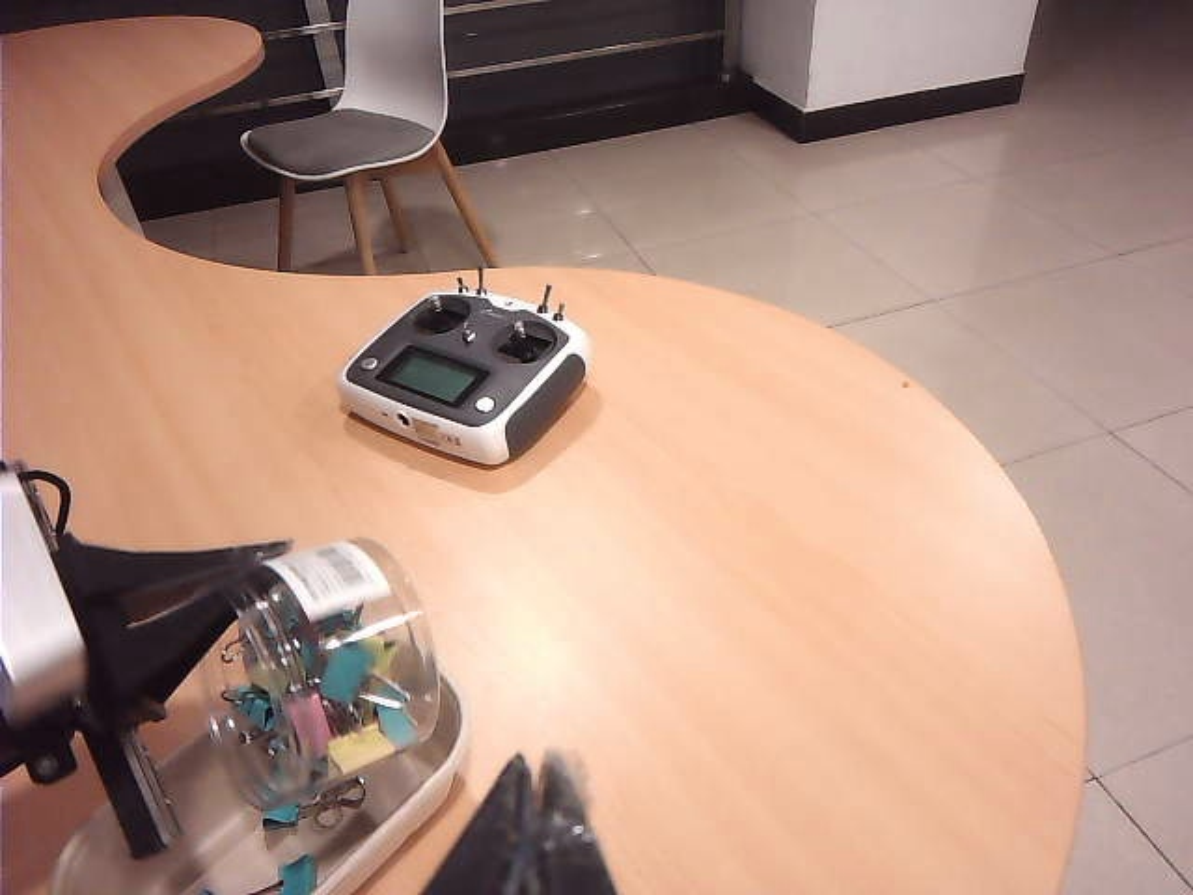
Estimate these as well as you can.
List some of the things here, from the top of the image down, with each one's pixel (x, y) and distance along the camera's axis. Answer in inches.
white chair: [390, 114]; 88.5 in
white remote controller: [478, 375]; 25.7 in
white oval tray: [222, 849]; 16.3 in

